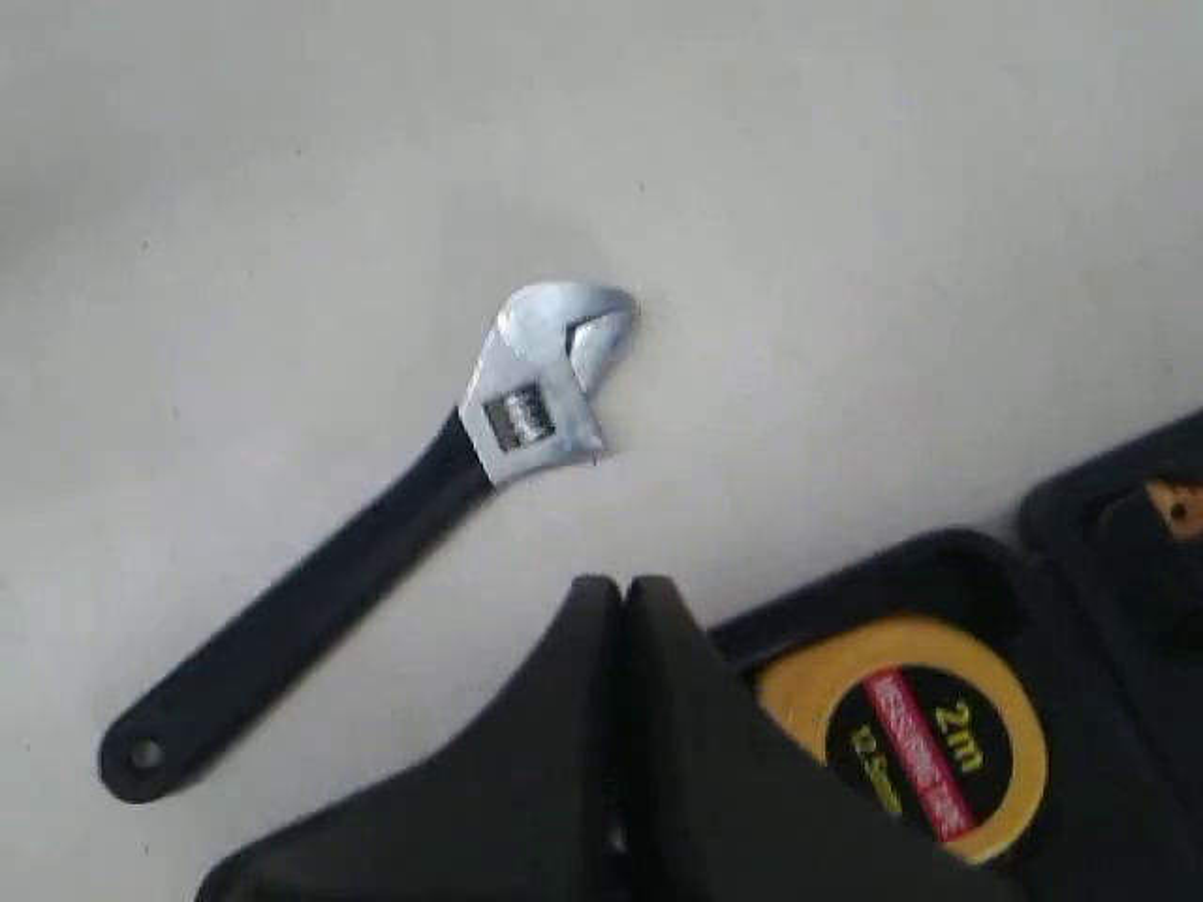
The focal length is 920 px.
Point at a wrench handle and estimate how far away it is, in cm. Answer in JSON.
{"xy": [185, 722], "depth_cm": 24.5}
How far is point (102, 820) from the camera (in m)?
0.254
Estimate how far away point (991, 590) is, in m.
0.221
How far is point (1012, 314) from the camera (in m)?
0.255
